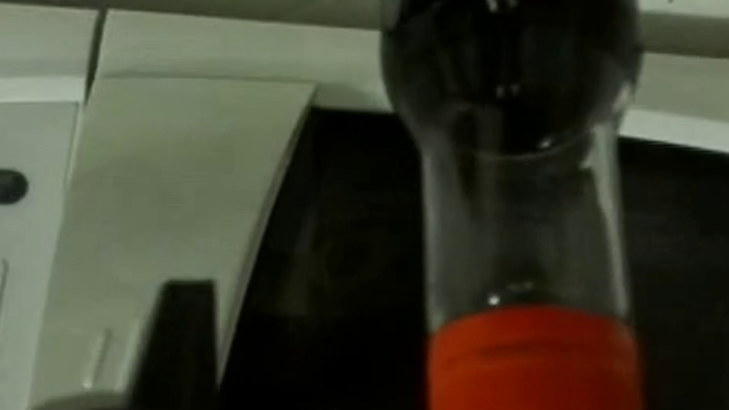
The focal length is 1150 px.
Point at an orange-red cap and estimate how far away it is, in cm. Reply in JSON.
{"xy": [536, 380], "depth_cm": 16.5}
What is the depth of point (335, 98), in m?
0.304
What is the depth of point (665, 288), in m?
0.294
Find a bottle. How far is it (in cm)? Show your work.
Pixel: (508, 47)
Opposite edges: (391, 100), (636, 73)
Apparent size = sqrt((636 - 391)^2 + (100 - 73)^2) = 246 px
Real size: about 4.3 cm
Depth = focal length * real size / apparent size = 1150 * 4.3 / 246 = 20.1 cm
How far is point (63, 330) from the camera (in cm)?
24.1
